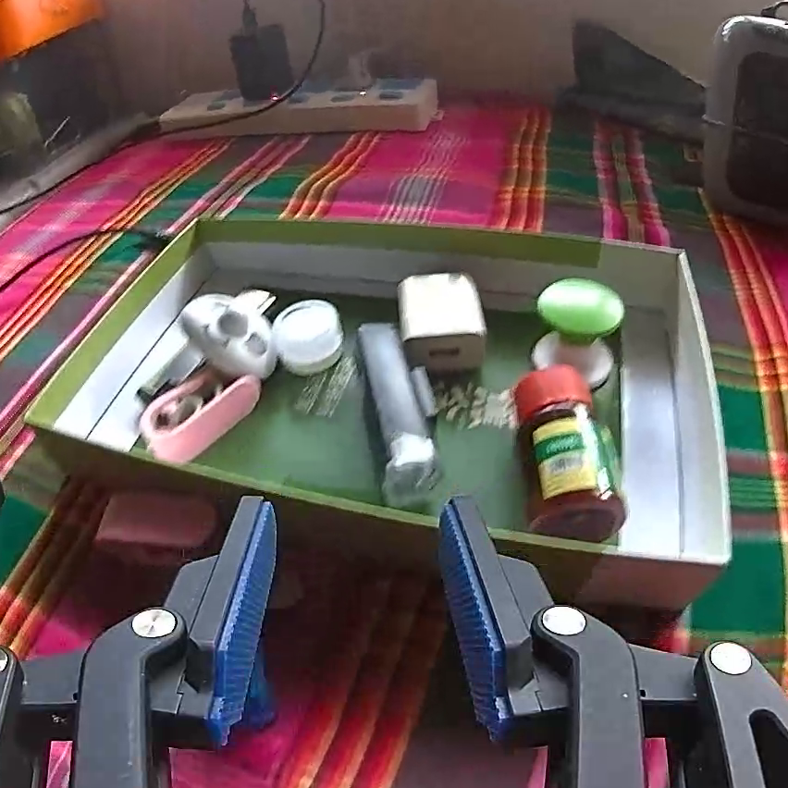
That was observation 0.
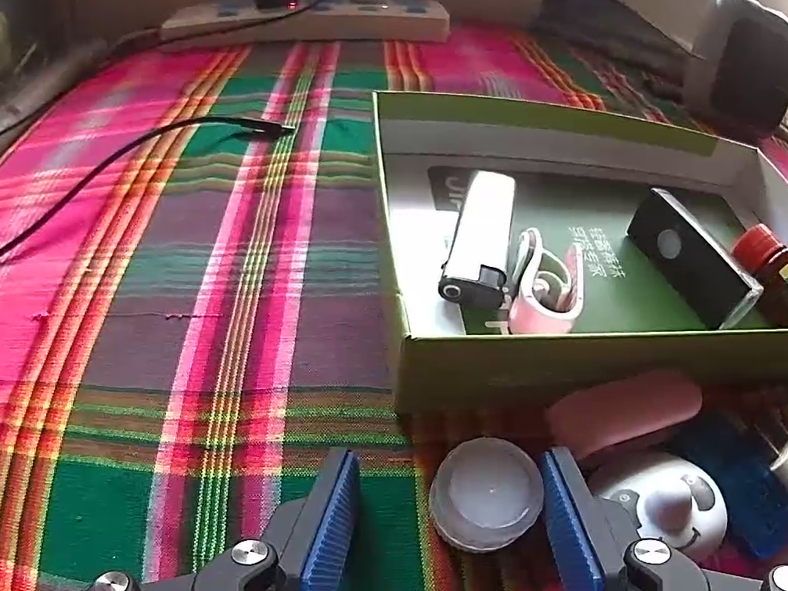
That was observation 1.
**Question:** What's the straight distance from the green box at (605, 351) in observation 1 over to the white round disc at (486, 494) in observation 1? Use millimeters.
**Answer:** 50mm

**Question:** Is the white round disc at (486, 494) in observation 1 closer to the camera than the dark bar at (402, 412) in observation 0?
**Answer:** Yep

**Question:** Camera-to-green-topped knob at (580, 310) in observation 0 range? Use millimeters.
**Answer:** 201mm

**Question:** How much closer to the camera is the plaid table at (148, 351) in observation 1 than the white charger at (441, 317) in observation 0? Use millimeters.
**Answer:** 84mm

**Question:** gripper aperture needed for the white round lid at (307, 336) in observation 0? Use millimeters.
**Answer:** 29mm

